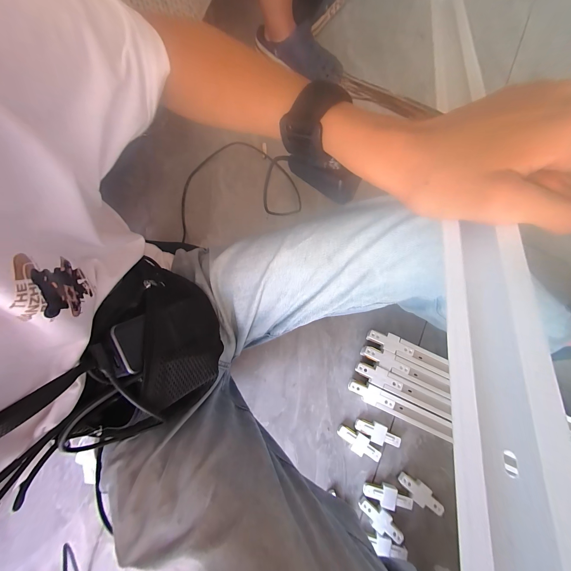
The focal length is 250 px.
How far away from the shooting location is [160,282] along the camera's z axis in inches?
12.56

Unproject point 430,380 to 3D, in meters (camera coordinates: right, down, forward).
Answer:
(0.282, 0.185, 0.481)

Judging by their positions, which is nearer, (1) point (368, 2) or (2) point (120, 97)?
(2) point (120, 97)

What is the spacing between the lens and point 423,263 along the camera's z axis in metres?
0.220

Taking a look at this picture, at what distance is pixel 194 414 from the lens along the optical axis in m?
0.321

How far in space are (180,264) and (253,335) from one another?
153 mm

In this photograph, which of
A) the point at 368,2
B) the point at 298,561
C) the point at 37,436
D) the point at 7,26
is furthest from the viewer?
the point at 368,2

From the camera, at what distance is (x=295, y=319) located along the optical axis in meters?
0.316

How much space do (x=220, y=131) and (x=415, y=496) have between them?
88.2 cm

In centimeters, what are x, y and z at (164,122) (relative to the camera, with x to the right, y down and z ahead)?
(-27.9, -37.7, 57.0)

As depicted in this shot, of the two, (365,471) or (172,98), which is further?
(365,471)

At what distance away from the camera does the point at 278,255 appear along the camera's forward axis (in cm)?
28.7

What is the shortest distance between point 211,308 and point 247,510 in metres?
0.222

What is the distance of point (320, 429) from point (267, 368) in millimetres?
158

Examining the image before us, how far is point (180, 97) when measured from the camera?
0.706 feet

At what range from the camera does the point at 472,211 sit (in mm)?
132

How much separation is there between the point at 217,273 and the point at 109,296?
124 mm

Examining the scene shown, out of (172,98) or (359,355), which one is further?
(359,355)

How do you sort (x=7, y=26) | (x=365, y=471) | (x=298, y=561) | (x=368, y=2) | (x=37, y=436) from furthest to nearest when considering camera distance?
1. (x=368, y=2)
2. (x=365, y=471)
3. (x=37, y=436)
4. (x=298, y=561)
5. (x=7, y=26)

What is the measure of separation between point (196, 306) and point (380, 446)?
446mm

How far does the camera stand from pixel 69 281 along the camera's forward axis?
20.7cm

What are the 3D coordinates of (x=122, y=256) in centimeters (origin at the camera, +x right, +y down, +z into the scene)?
(-18.5, -3.3, 28.0)

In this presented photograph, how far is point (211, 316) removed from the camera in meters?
0.338
